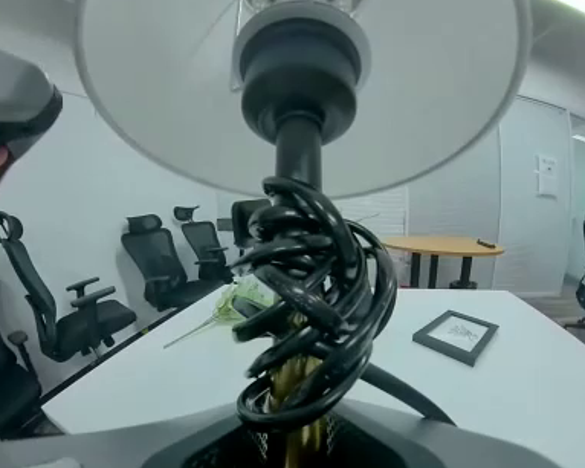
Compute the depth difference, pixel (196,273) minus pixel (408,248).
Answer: 1.00 m
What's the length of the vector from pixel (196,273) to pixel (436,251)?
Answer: 2.32 m
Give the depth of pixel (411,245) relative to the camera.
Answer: 1.57 m
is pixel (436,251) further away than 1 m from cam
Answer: yes
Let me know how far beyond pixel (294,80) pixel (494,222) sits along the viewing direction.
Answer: 1.85 m
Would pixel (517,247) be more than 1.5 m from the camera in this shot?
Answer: yes
